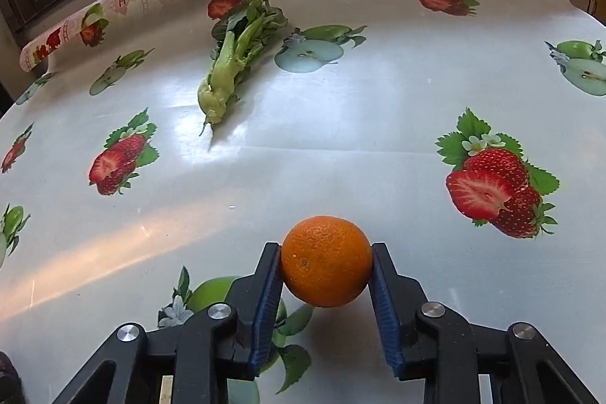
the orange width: 3.3 cm.
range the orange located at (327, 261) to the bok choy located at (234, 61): 18.5 cm.
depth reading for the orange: 10.3 cm.
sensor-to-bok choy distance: 22.7 cm.
